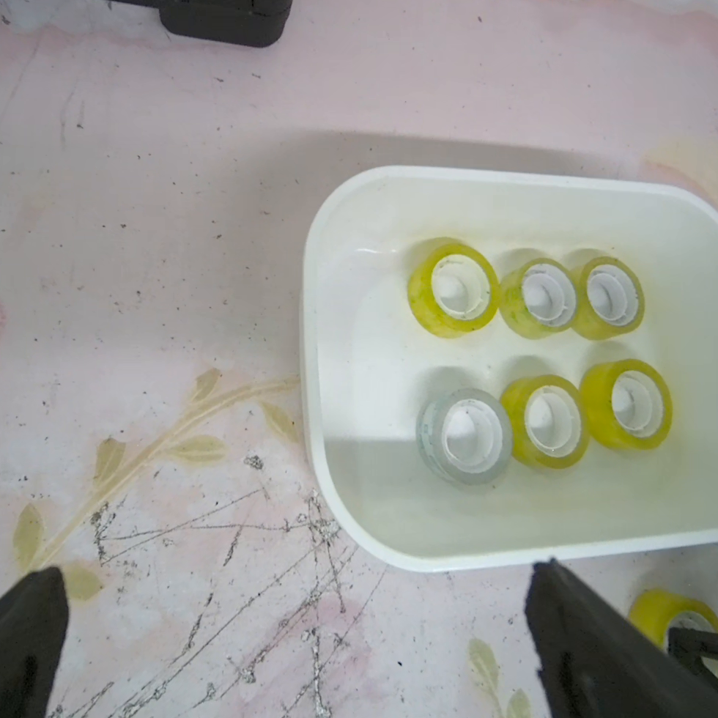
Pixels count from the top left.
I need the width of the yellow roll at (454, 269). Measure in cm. 5.2
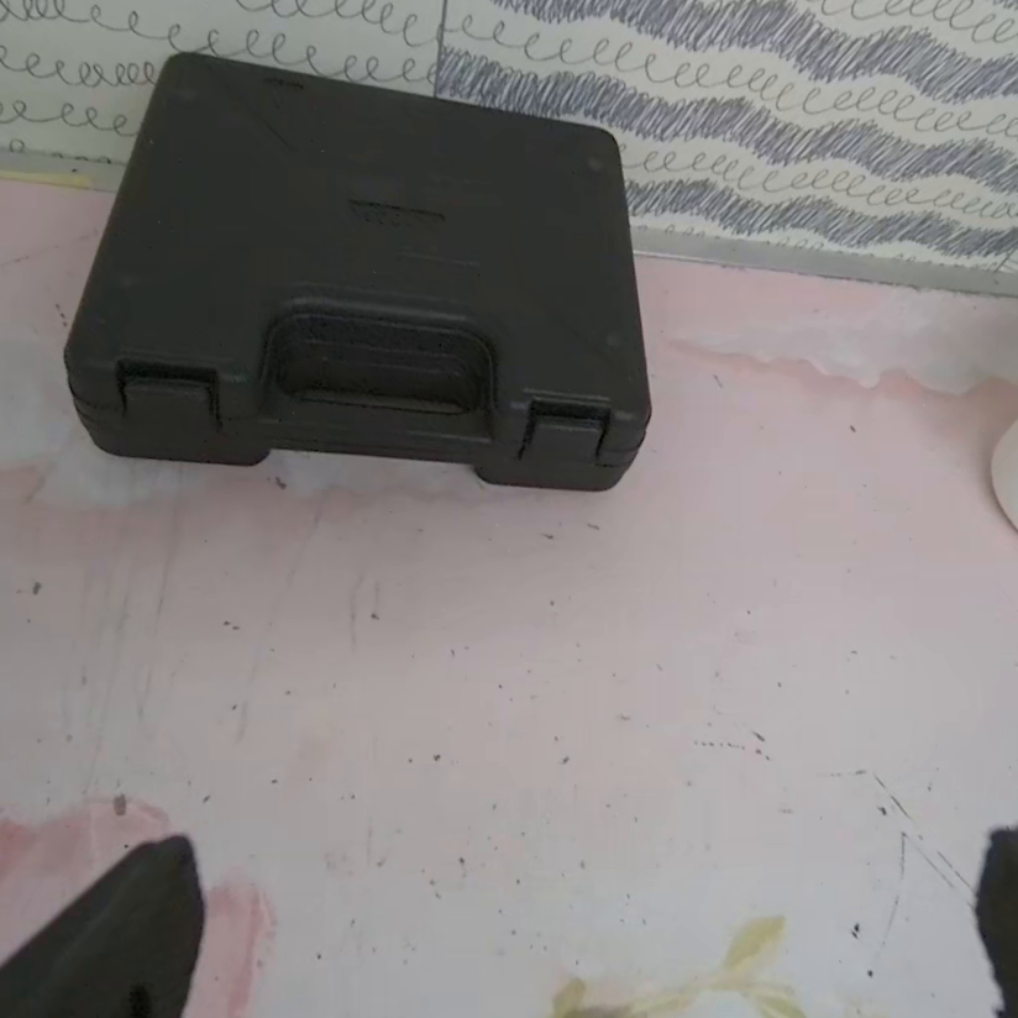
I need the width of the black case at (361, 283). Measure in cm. 22.4
